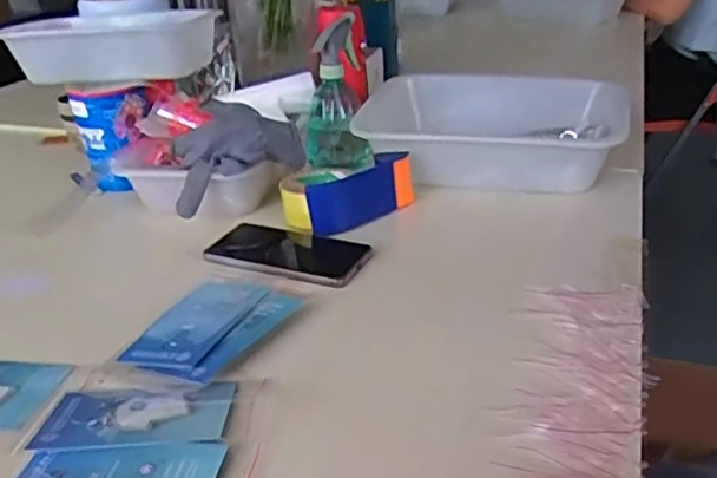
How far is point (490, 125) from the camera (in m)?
0.858
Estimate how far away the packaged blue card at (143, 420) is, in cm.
51.4
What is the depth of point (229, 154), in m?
0.765
